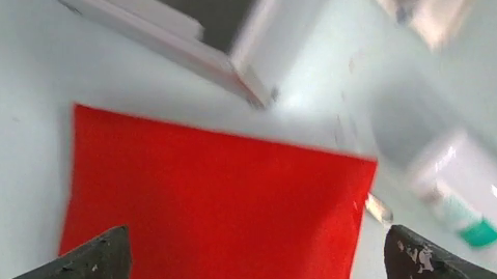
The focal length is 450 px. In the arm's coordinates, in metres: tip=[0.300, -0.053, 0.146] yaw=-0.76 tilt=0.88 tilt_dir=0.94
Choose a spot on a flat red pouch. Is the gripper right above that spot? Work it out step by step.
Flat red pouch: at (216, 230)
Where the gripper would land: (289, 209)
Error right in the picture ≈ -0.048 m
Error up in the picture ≈ -0.014 m
Picture right, in the arm's axes = (cos(yaw), sin(yaw)) = (cos(-0.76), sin(-0.76)) = (0.725, -0.689)
Picture up, in the arm's axes = (-sin(yaw), cos(yaw)) = (0.689, 0.725)
Move = error right · picture right + error up · picture up = -0.048 · (0.725, -0.689) + (-0.014) · (0.689, 0.725) = (-0.044, 0.023) m
New position = tip + move = (0.300, -0.053) + (-0.044, 0.023) = (0.256, -0.030) m
Length of the move = √((-0.044)² + 0.023²) = 0.050 m
Lined up (within 0.02 m)? 0.050 ≥ 0.02, so no
